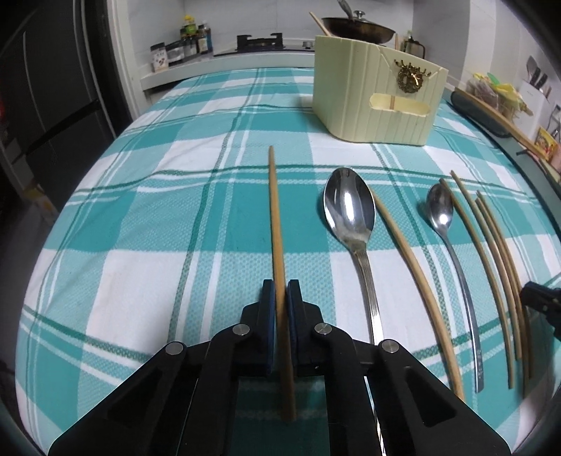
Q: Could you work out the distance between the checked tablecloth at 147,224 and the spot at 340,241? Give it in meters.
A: I'd say 0.157 m.
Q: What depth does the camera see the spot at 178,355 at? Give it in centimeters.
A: It's about 5.9 cm away.
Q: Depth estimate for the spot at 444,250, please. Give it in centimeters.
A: It's about 14.0 cm away.
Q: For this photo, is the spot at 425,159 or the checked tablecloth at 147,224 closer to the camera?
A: the checked tablecloth at 147,224
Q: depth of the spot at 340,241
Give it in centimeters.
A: 14.9 cm, roughly.
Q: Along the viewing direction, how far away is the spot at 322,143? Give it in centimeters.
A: Roughly 23.3 cm from the viewpoint.
